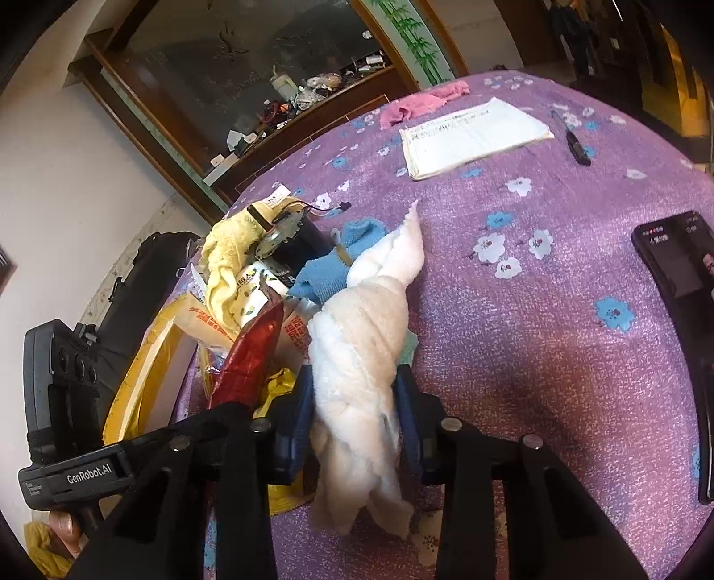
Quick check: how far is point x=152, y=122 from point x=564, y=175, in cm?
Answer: 188.6
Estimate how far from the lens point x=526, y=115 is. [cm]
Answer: 23.1
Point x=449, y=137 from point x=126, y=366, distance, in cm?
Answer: 144.2
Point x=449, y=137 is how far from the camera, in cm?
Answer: 29.5
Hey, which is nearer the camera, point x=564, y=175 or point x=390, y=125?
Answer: point x=564, y=175
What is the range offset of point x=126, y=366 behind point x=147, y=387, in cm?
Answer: 69.4
